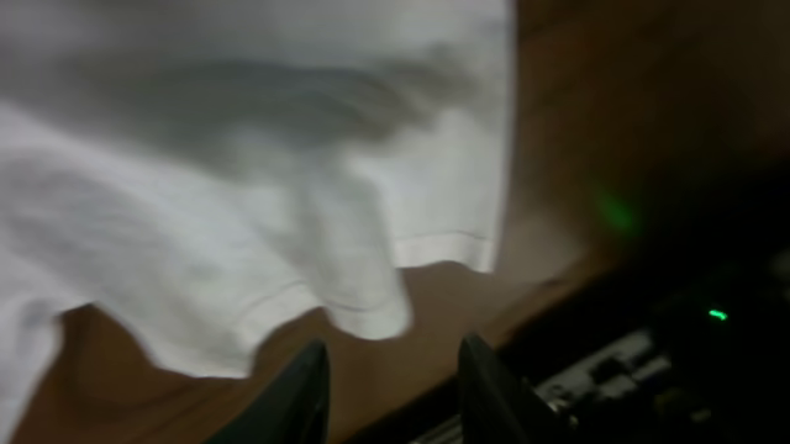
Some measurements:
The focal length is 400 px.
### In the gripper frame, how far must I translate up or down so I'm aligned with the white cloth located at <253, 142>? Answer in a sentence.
In the wrist view, the vertical jog that puts the tool tip in line with the white cloth located at <253, 142> is 44 mm up.

